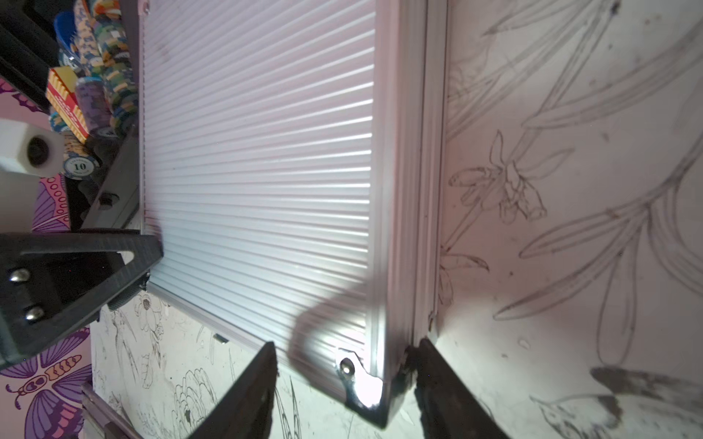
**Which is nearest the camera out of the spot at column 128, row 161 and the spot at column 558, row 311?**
the spot at column 558, row 311

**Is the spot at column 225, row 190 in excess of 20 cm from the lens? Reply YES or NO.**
NO

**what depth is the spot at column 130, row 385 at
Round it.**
39 cm

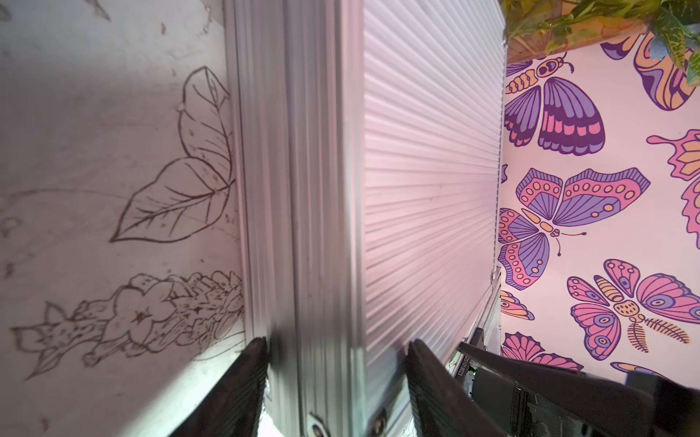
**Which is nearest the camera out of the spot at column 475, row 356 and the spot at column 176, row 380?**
the spot at column 176, row 380

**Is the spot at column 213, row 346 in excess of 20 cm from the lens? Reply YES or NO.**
NO

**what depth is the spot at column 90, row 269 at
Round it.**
7 cm

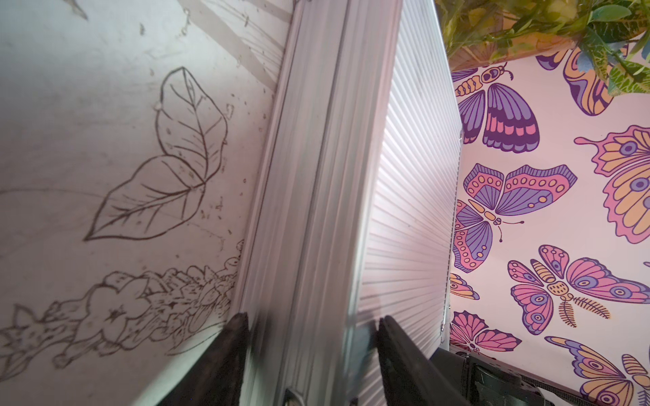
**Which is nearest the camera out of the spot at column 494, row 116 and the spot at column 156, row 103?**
the spot at column 156, row 103

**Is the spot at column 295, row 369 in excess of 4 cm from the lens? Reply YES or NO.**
YES

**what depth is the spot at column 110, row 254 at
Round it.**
7 cm

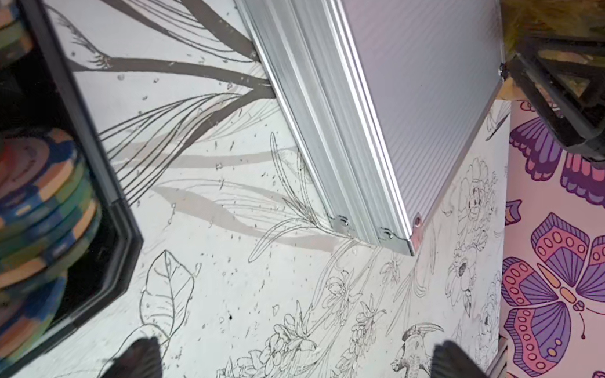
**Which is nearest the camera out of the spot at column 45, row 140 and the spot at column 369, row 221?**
the spot at column 45, row 140

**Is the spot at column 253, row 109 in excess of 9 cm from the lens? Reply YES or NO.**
YES

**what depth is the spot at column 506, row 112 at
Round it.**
55 cm

